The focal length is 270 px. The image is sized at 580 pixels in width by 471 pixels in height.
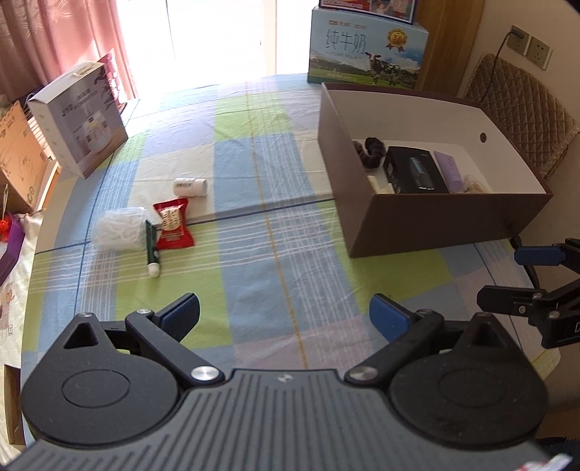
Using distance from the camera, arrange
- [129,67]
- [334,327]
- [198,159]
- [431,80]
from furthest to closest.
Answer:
1. [129,67]
2. [431,80]
3. [198,159]
4. [334,327]

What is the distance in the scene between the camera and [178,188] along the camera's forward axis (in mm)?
363

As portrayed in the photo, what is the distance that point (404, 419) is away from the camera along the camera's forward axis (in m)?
0.042

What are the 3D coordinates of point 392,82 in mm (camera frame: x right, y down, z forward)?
(259, -358, 545)

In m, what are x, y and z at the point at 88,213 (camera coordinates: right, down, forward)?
(-0.323, -0.029, 0.361)

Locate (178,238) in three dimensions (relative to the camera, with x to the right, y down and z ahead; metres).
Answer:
(-0.138, 0.010, 0.332)

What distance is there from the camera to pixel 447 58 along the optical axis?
2.166 ft

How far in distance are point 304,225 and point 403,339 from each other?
0.943ft

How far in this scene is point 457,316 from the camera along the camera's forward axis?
0.278 metres

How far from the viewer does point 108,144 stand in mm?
426

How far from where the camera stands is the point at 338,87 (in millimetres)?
375

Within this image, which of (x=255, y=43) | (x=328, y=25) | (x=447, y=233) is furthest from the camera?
(x=255, y=43)

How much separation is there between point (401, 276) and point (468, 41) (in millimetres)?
923

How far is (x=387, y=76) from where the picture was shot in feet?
1.759

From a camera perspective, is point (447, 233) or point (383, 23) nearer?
point (447, 233)

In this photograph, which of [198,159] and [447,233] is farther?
[198,159]

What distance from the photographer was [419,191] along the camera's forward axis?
335mm

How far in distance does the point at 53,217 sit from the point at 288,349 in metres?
0.454

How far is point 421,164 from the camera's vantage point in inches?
14.50

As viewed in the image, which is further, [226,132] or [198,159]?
[226,132]

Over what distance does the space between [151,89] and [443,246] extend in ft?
5.421

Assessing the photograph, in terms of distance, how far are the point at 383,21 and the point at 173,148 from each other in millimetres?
518

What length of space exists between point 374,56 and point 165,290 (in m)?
0.623
